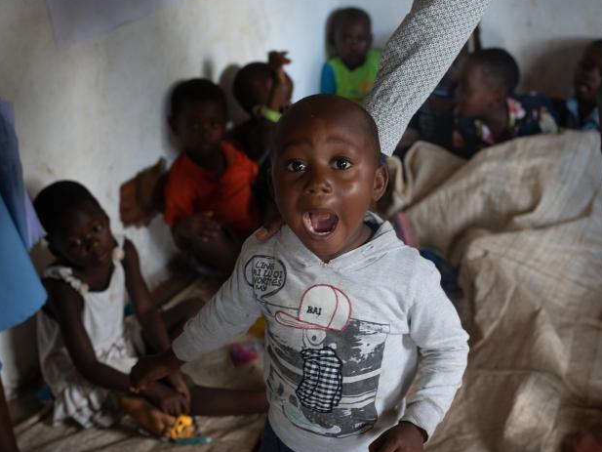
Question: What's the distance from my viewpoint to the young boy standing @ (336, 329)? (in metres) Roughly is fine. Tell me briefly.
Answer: Roughly 1.6 m from the viewpoint.

